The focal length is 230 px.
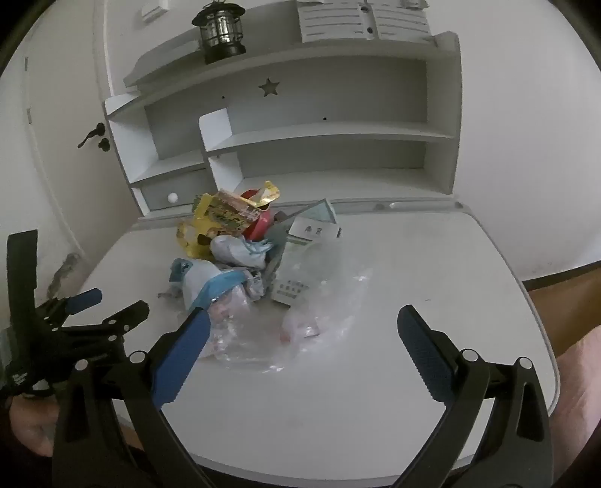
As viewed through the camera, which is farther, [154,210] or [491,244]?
[154,210]

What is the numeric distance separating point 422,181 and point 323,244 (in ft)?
1.134

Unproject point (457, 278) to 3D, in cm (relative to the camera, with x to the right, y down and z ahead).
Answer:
(19.6, 4.5, 24.0)

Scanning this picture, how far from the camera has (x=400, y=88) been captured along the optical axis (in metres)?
0.394

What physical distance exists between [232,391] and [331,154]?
0.509m

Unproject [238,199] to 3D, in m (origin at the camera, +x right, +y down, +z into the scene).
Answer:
(-0.066, -0.047, 0.233)

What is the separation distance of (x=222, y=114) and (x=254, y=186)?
7.60 inches

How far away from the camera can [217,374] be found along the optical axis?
19.2cm

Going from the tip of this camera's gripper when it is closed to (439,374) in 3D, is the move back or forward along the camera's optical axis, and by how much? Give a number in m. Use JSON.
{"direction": "back", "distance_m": 0.069}

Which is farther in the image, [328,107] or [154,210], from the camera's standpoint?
[154,210]

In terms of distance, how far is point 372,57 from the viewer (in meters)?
0.360

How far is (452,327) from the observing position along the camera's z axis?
193 millimetres

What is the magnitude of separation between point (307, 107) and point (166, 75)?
380 millimetres

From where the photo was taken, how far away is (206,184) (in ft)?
1.493

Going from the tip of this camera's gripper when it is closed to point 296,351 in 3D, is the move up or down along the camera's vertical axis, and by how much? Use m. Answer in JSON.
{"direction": "down", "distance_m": 0.068}

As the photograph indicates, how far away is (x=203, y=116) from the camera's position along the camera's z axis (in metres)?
0.367

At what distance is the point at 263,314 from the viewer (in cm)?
24.4

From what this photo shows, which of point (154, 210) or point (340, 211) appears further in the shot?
point (154, 210)

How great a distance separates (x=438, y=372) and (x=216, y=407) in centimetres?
19.6

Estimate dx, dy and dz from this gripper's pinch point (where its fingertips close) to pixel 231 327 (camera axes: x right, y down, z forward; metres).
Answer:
(-0.065, 0.039, 0.063)

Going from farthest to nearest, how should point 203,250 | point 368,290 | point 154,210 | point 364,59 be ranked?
1. point 154,210
2. point 364,59
3. point 203,250
4. point 368,290

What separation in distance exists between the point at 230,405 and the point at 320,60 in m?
0.595

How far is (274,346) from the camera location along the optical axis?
0.681 feet

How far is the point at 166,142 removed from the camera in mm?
514

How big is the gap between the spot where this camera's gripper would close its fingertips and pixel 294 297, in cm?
11.8

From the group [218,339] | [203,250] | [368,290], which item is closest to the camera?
[218,339]

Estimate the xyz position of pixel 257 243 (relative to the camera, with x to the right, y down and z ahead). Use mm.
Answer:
(-53, 0, 273)
